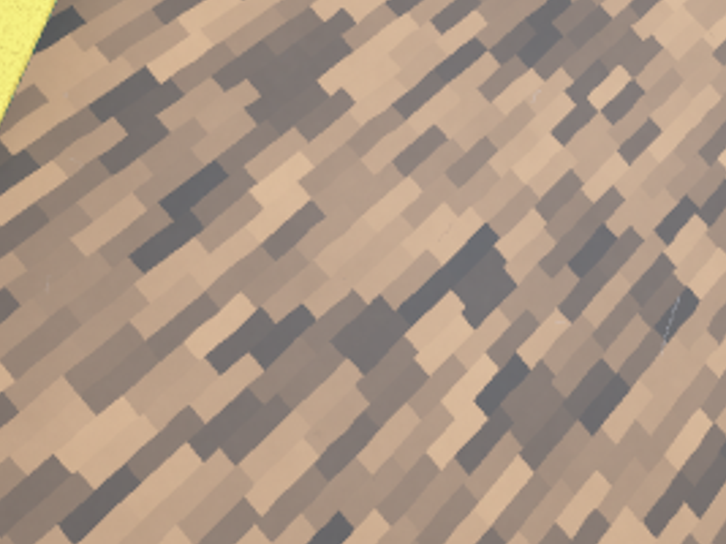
Along the viewing direction, how far away is the surface at (330, 420)? Tell me briefly.

Maybe 13.0 inches.

Along the viewing direction, how far away is the surface at (333, 352)? Tell me briefly.

Maybe 13.3 inches.

Along the viewing direction, how far away is the surface at (705, 428)? Tell me briefly.

Maybe 15.8 inches.

